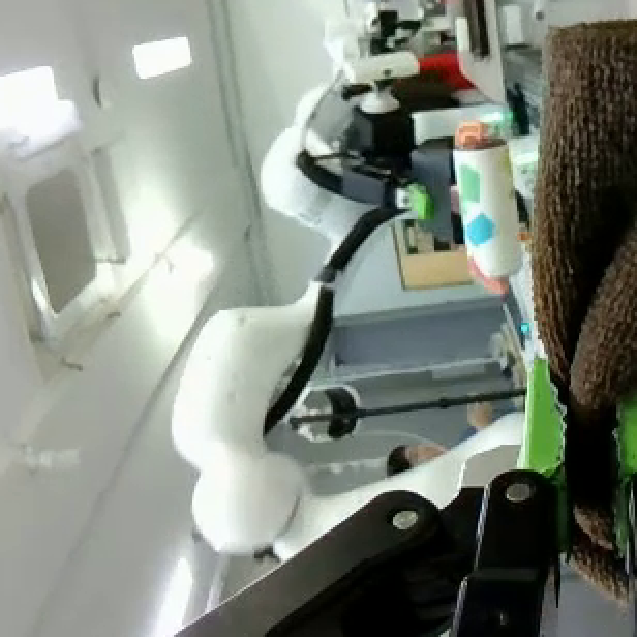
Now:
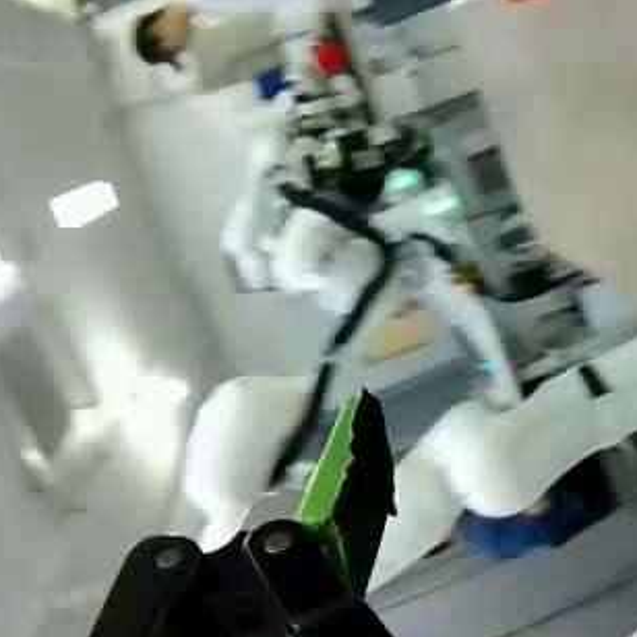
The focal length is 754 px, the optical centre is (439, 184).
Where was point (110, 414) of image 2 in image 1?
[133, 274]
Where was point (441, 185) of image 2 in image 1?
[532, 134]
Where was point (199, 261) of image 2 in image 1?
[263, 138]
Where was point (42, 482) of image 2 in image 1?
[43, 332]
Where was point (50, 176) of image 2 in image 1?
[135, 24]
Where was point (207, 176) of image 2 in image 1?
[292, 59]
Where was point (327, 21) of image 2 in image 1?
out of view
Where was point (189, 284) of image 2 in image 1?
[246, 160]
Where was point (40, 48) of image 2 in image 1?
out of view
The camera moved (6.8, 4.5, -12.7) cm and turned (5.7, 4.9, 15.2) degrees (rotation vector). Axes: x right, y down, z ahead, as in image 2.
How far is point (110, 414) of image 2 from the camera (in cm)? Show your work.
In image 1: (133, 274)
Lens distortion: too large to triangulate
Depth by eye ≈ 321.0 cm
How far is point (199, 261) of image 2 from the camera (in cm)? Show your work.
In image 1: (263, 138)
Lens distortion: too large to triangulate
Depth by eye ≈ 562.7 cm
